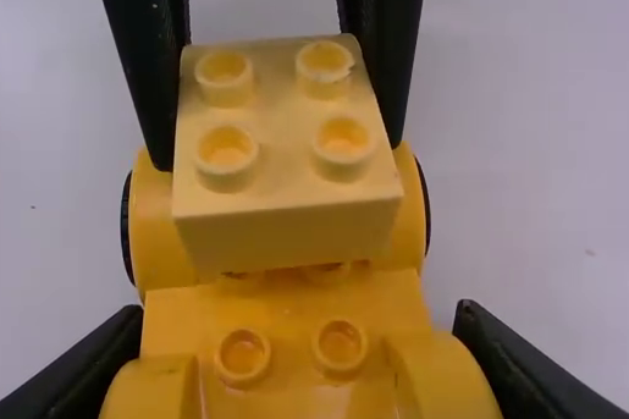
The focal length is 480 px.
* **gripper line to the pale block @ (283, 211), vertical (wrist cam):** up: 3.5 cm
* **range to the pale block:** 6.9 cm
